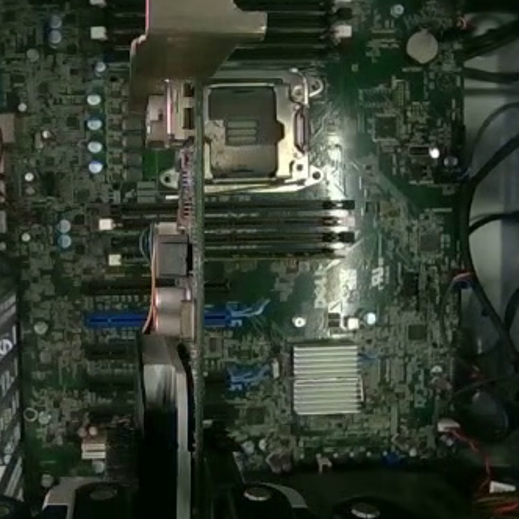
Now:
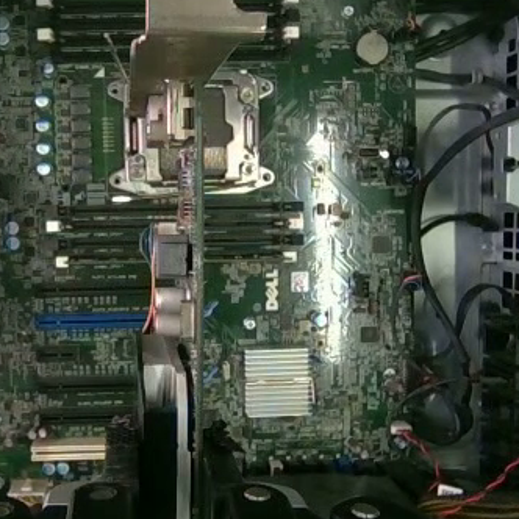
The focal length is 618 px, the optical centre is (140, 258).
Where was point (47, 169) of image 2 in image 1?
[99, 167]
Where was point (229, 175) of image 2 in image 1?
[279, 174]
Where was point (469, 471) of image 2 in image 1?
[517, 468]
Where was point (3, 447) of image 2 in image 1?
[53, 445]
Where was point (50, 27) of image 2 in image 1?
[104, 25]
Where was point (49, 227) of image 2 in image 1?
[101, 225]
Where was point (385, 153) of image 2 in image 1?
[435, 152]
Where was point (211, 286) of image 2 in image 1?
[262, 285]
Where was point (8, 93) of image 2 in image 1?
[59, 91]
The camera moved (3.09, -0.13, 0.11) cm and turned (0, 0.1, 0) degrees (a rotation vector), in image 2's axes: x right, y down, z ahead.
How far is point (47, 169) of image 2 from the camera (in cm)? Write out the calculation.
In image 1: (99, 167)
Lens distortion: small
Without the rotation = (99, 167) rotated by (0, -0.1, 0) degrees = (98, 167)
Shift in x = 98 - 47 = 51 px
Pixels from centre = 98 - 140 = -42 px
Depth = (focal length * move right - pixels from centre * move ahead) / shift = (618 * 3.09 - (-42) * 0.11) / 51 = (1909.62 - (-4.62)) / 51 = 1914.24 / 51 = 37.5 cm
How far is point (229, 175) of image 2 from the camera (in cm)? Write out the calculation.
In image 1: (279, 174)
Lens distortion: small
Without the rotation = (279, 174) rotated by (0, -0.1, 0) degrees = (278, 174)
Shift in x = 278 - 229 = 49 px
Pixels from centre = 278 - 140 = 138 px
Depth = (focal length * move right - pixels from centre * move ahead) / shift = (618 * 3.09 - 138 * 0.11) / 49 = (1909.62 - 15.18) / 49 = 1894.44 / 49 = 38.7 cm
